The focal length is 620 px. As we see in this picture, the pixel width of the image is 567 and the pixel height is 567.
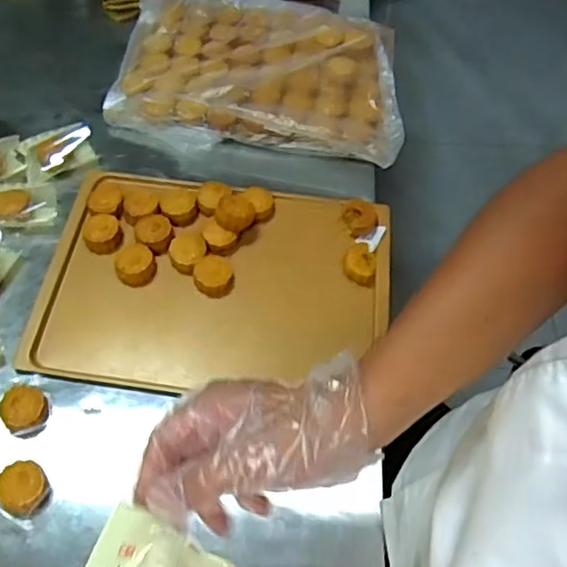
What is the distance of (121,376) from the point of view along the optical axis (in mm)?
718

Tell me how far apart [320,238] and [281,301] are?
103 millimetres

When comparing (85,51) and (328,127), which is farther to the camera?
(85,51)

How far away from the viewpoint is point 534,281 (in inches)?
15.23

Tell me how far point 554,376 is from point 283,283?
52.6 centimetres

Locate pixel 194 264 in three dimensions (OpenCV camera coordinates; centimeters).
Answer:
(-11.4, -2.5, 78.1)

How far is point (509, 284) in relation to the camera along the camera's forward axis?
1.257 ft

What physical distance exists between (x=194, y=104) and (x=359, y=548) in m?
0.622

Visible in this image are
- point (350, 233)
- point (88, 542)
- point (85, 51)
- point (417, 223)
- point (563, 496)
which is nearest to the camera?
point (563, 496)

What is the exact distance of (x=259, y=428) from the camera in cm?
33.2

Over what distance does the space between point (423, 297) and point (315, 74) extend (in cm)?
66.0

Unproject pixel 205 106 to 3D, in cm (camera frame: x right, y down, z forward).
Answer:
(-11.5, -26.3, 89.2)

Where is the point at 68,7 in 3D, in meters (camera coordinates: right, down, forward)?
(-0.387, -0.498, 1.061)

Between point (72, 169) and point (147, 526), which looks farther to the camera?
point (72, 169)

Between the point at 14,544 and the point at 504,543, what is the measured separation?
0.493 metres

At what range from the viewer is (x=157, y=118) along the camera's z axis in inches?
35.74

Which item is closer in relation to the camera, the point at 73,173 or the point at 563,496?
the point at 563,496

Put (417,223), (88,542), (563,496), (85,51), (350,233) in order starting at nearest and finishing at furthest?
(563,496) → (88,542) → (350,233) → (85,51) → (417,223)

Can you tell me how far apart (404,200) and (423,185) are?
0.084m

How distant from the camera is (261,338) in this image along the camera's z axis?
0.821 meters

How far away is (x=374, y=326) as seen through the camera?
0.823m

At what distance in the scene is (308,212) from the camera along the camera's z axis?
0.857 m

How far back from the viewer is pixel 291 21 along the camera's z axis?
103.2 cm
